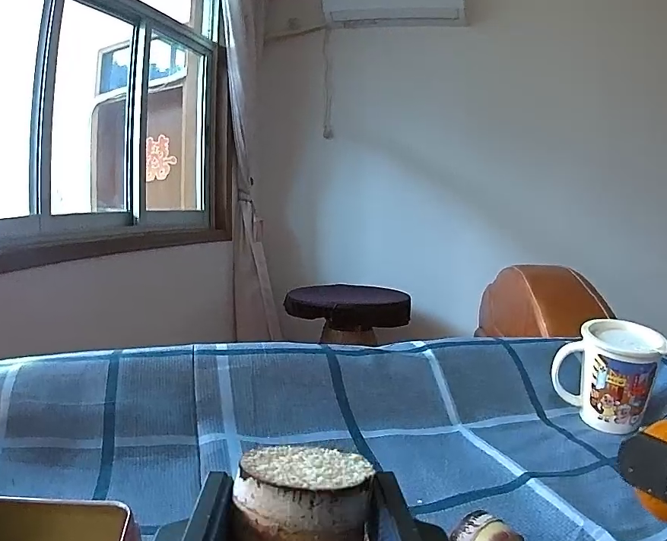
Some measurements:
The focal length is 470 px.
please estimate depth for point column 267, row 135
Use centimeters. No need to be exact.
~272 cm
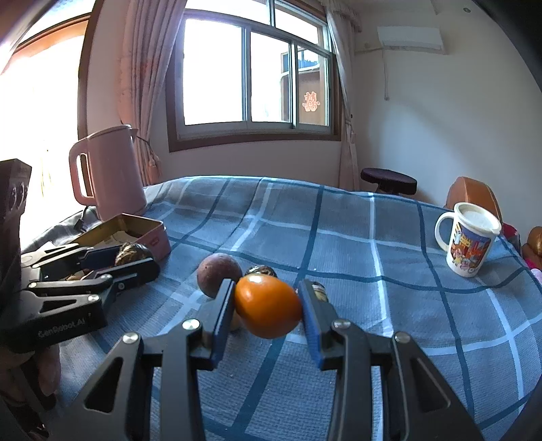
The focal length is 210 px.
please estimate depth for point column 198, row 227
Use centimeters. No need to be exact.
~38 cm
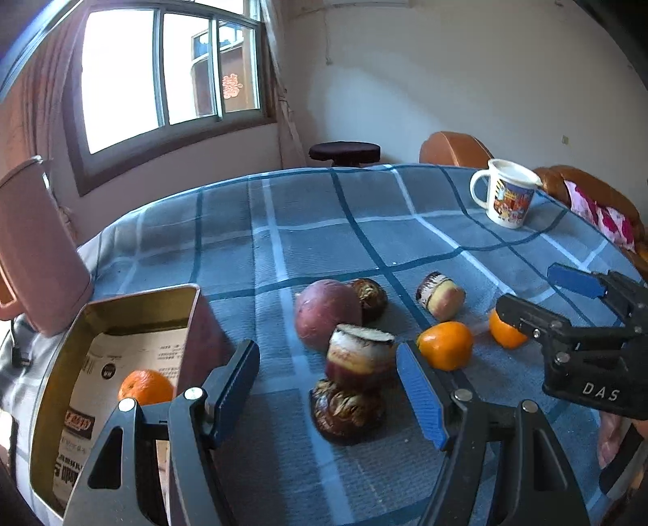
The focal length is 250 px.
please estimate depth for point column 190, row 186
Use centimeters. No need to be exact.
~124 cm
